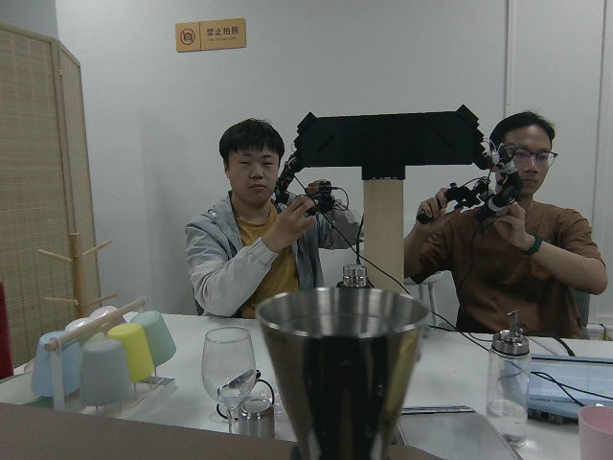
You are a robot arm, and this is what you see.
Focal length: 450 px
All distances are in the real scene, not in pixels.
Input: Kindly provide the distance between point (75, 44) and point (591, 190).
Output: around 288.0 centimeters
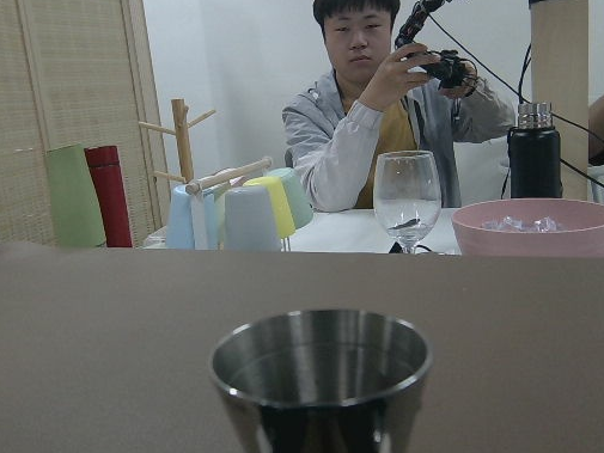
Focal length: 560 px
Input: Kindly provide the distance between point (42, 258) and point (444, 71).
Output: around 78.5 centimeters
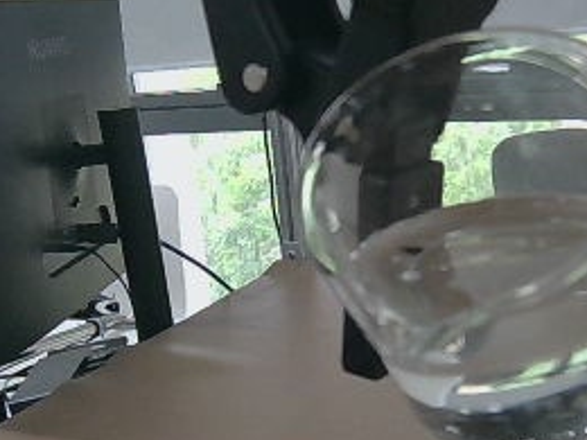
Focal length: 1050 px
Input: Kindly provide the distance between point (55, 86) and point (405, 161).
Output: around 99.0 centimeters
